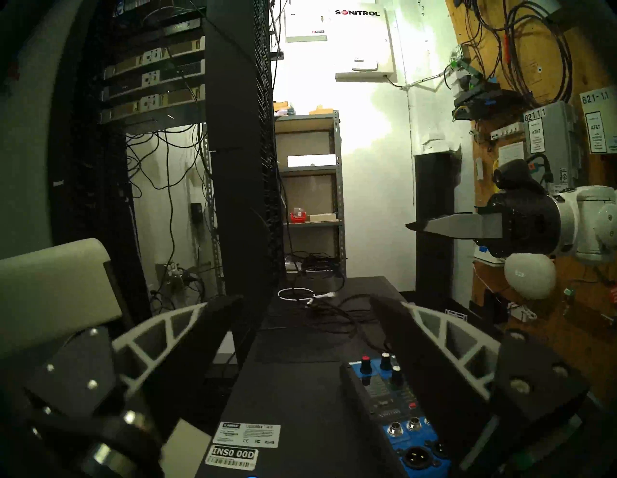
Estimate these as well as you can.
how far away is point 338,91 from the camera in this shot
In metres, please. Answer: 1.77
Depth of point 466,296 from the viewer (metres)? Answer: 1.58
Tell me the distance from the camera to point 438,54. In metres, please. Answer: 1.54
depth of point 394,417
In metres, please. Answer: 0.19
How do point 353,136 and point 130,244 compare, which is closer to the camera? Answer: point 130,244
What distance separates point 226,146 from the camera (metres)? Answer: 0.60
If I drew a straight line from point 438,54 to point 353,136, how long would it be (metres)? Answer: 0.94
